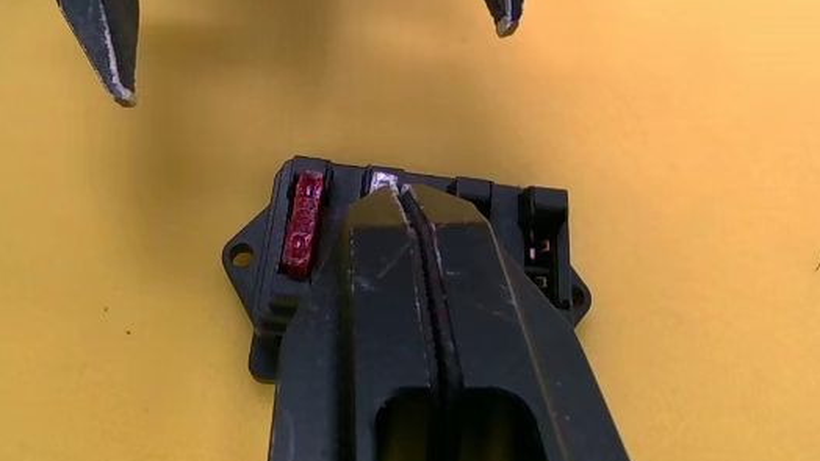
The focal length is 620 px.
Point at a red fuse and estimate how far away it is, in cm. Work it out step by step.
Pixel: (298, 244)
Edge pixels: (293, 276), (310, 173)
Span in the image = sqrt((310 - 293)^2 + (276 - 173)^2) = 104 px
Physical span ≈ 2.3 cm
Distance from the camera = focal length * physical span / span in the image = 620 * 2.3 / 104 = 13.7 cm
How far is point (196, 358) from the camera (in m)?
0.13
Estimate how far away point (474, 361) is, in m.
0.06
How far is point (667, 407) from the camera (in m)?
0.13
